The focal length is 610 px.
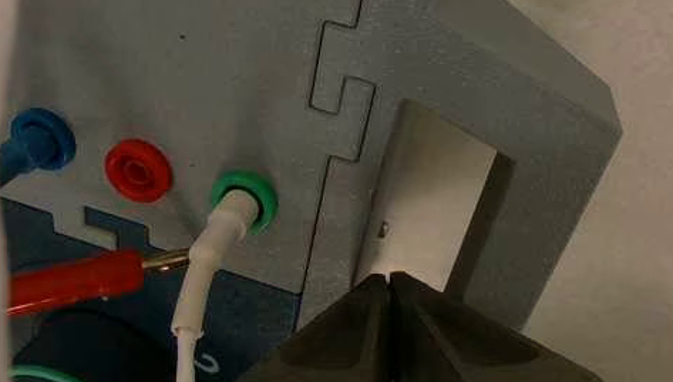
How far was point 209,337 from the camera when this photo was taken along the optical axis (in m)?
0.153

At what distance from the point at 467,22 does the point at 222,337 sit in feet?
0.316

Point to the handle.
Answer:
(495, 167)

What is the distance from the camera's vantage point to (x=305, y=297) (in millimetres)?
137

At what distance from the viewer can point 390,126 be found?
109 millimetres

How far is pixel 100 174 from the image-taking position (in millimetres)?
134

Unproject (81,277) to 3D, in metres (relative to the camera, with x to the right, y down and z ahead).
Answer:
(-0.048, 0.016, 0.117)

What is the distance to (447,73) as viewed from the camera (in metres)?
0.102

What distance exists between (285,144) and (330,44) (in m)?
0.023

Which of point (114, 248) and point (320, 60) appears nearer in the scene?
point (320, 60)

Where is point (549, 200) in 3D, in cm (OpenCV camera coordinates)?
(3.9, 0.2, 10.9)

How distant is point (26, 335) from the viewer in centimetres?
17.3

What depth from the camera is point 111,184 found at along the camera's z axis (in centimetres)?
13.0

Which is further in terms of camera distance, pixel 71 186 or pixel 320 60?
pixel 71 186

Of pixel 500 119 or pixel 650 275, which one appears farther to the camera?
pixel 650 275

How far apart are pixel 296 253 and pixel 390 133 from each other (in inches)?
1.44

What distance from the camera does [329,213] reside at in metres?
0.123
